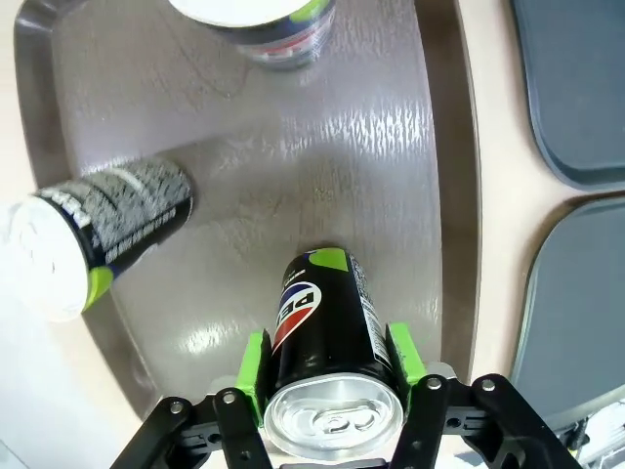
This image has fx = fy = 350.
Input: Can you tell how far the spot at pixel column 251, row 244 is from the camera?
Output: Roughly 0.226m from the viewpoint.
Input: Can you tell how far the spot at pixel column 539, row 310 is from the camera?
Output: Roughly 0.241m from the viewpoint.
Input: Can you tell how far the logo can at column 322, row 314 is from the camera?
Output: Roughly 0.134m from the viewpoint.
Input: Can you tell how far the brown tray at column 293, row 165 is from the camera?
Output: Roughly 0.208m from the viewpoint.
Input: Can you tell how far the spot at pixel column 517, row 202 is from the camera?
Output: Roughly 0.214m from the viewpoint.
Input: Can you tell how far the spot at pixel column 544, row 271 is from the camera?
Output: Roughly 0.228m from the viewpoint.
